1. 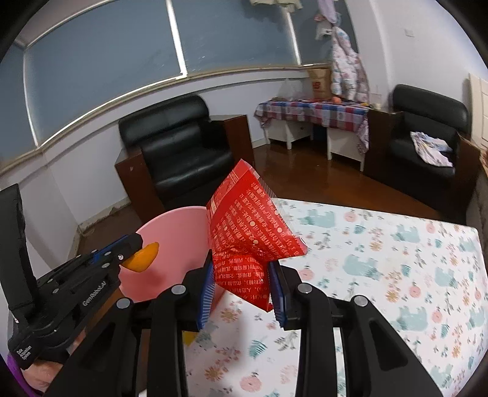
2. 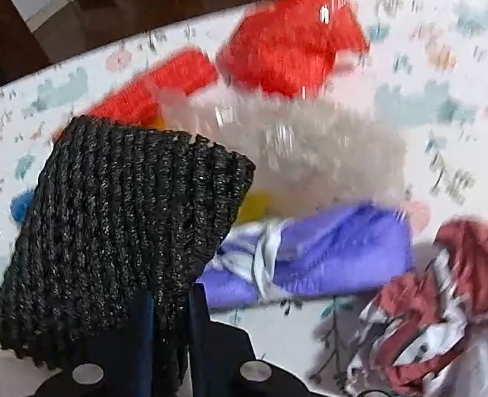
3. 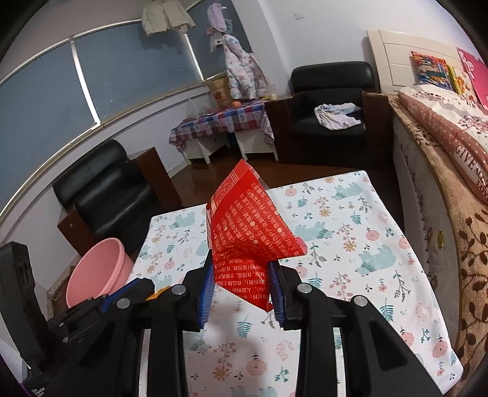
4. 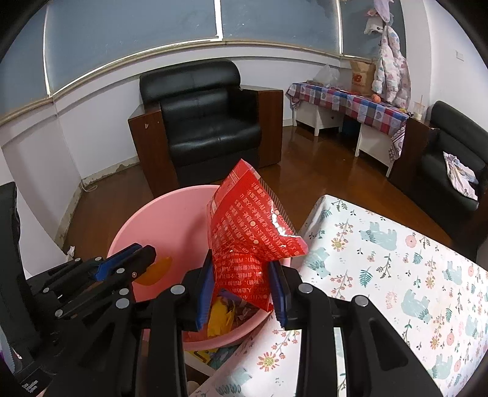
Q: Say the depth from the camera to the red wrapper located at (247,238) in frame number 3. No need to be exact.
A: around 94 mm
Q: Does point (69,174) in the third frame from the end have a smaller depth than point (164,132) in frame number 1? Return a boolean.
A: true
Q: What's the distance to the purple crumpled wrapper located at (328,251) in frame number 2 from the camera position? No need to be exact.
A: around 148 mm
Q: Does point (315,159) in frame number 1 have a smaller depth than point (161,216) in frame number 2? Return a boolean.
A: false
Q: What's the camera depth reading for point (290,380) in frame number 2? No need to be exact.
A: around 77 mm
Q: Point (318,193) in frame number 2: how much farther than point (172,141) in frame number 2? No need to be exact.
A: around 29 mm
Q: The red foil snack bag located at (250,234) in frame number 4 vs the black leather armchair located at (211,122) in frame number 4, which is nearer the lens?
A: the red foil snack bag
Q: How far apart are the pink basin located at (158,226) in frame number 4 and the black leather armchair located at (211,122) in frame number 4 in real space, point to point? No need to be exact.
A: around 1014 mm
